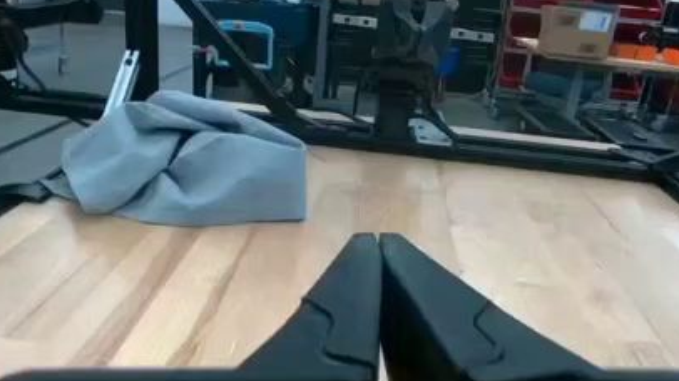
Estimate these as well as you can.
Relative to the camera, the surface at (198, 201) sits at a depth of 51.2 cm.
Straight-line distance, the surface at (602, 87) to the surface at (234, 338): 374.4 cm.
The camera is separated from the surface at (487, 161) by 75.1 cm.
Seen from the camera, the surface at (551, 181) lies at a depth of 70.7 cm.
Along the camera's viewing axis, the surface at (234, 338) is 36.8 cm out.
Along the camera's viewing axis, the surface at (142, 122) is 55.4 cm out.
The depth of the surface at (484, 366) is 6.0 cm.
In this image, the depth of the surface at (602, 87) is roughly 355.9 cm.
